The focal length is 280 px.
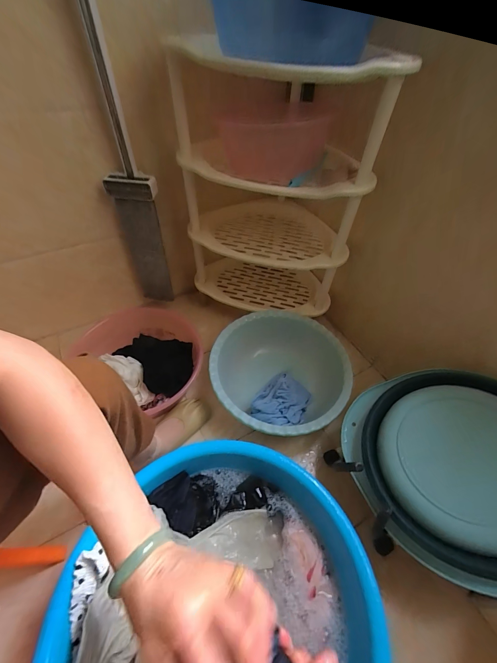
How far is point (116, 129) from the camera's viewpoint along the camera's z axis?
617 mm

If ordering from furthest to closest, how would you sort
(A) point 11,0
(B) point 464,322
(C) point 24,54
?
(B) point 464,322 > (C) point 24,54 > (A) point 11,0

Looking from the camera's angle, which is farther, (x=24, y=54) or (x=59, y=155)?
(x=59, y=155)

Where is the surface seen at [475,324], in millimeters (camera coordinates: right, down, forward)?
(533, -15, 659)

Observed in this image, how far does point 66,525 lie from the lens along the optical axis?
61.2cm

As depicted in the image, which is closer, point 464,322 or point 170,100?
point 170,100

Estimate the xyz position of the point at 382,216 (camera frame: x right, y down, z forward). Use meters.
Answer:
(0.342, -0.294, 0.715)

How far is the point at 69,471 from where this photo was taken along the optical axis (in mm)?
258

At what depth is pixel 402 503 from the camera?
50.8 cm

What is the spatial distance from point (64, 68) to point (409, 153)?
27.81 inches

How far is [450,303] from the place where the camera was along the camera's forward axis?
0.691m

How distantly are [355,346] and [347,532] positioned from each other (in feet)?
1.919

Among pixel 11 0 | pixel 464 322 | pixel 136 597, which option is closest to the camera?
pixel 136 597

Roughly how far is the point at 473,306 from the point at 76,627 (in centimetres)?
96.7

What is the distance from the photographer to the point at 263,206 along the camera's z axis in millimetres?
921

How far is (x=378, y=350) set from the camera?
886 millimetres

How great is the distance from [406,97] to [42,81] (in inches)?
26.70

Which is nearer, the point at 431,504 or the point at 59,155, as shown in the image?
the point at 431,504

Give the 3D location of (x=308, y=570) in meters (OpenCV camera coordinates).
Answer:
(0.109, 0.432, 0.507)

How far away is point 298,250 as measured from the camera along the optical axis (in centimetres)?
84.4

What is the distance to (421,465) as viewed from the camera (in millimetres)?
523

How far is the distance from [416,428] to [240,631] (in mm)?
484

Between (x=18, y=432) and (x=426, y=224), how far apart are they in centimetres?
83.4
